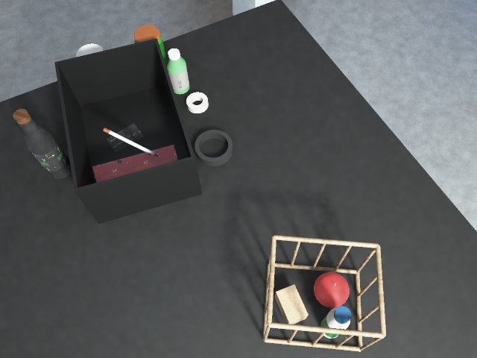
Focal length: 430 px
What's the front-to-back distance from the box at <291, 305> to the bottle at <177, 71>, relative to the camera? 25.6 centimeters
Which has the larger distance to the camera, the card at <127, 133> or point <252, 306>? The card at <127, 133>
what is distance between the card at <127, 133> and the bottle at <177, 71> 21.4 centimeters
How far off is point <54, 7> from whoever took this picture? 275.1 centimeters
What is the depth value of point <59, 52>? 256.0 centimeters
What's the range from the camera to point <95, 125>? 118.7 centimeters
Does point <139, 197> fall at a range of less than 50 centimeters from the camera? No
